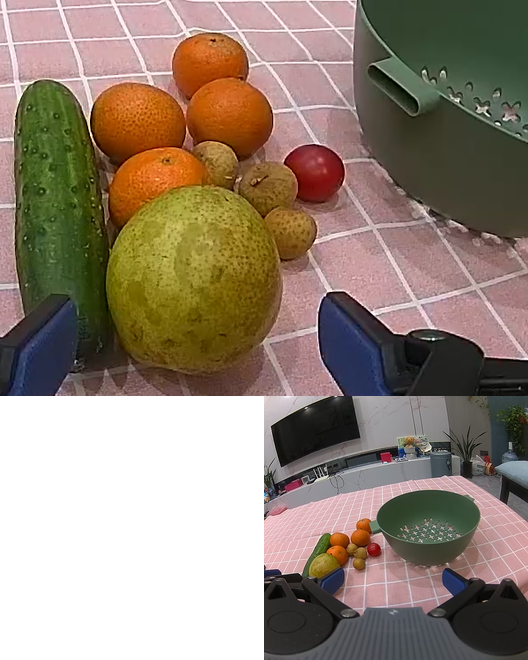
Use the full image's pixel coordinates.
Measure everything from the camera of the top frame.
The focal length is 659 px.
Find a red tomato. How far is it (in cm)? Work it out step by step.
Position in the image: (315, 173)
Endpoints: (306, 145), (328, 200)
Apparent size = sqrt((328 - 306)^2 + (200 - 145)^2) = 59 px
Physical size: about 2.8 cm
Depth = focal length * physical size / apparent size = 659 * 2.8 / 59 = 31.3 cm
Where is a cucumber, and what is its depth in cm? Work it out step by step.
Position in the image: (57, 206)
Endpoints: (14, 224), (105, 221)
Apparent size = sqrt((105 - 14)^2 + (224 - 221)^2) = 91 px
Physical size: about 3.4 cm
Depth = focal length * physical size / apparent size = 659 * 3.4 / 91 = 24.6 cm
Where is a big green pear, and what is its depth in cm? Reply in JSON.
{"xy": [194, 279], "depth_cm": 20.0}
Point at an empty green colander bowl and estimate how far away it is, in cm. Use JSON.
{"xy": [511, 100], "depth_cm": 40.7}
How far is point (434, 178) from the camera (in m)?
0.302
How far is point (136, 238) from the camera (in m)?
0.212
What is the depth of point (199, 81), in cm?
35.4
